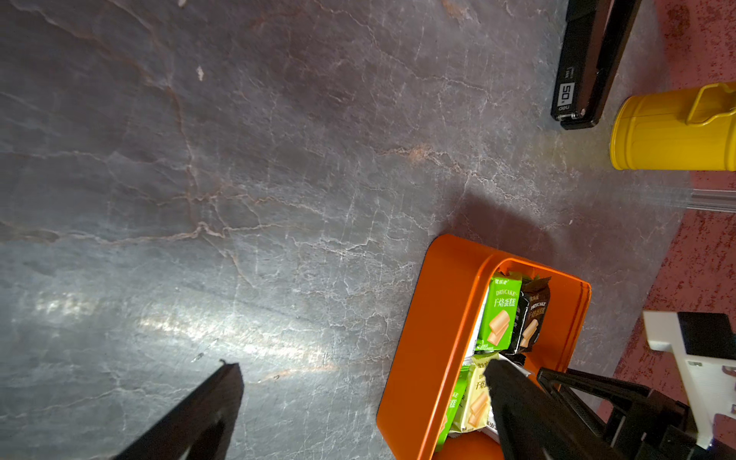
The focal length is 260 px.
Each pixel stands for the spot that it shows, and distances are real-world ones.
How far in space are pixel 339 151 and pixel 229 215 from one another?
7.6 cm

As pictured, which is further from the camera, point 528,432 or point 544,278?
point 544,278

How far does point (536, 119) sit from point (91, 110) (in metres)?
0.33

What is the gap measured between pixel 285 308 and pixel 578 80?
1.058 feet

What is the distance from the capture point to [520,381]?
79mm

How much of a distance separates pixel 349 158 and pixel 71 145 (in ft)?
0.43

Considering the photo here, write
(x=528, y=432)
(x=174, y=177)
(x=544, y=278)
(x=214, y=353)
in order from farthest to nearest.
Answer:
(x=544, y=278)
(x=214, y=353)
(x=174, y=177)
(x=528, y=432)

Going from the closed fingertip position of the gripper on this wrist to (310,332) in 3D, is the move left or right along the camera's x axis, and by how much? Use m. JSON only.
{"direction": "left", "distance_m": 0.039}

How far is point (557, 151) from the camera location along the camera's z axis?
29.0 cm

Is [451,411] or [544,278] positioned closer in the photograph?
[451,411]

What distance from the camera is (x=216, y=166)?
0.452 ft

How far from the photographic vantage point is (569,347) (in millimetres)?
282

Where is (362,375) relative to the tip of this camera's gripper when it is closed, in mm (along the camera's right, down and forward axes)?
(-3, 64, 121)

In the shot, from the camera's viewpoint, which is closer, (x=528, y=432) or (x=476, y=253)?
(x=528, y=432)

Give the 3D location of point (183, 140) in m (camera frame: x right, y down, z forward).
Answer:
(-0.091, -0.041, 0.129)

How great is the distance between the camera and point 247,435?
0.579ft

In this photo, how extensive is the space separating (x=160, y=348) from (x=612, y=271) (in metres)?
0.61

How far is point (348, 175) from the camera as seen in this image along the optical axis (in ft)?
0.57

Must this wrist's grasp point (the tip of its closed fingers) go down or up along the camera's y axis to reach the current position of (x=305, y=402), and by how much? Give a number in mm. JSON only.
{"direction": "down", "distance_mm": 72}

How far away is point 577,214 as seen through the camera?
1.127 feet

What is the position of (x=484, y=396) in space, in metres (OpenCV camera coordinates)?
(0.118, 0.156, 0.256)

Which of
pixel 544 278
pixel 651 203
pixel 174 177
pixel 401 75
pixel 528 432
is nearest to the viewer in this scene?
pixel 528 432

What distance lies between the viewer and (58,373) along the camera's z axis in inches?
4.83

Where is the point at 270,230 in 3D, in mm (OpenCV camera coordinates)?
(-58, 1, 158)

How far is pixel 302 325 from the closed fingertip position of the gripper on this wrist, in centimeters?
9.7

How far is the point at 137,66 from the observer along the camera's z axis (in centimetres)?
11.6

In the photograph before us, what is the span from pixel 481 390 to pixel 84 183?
1.054 feet
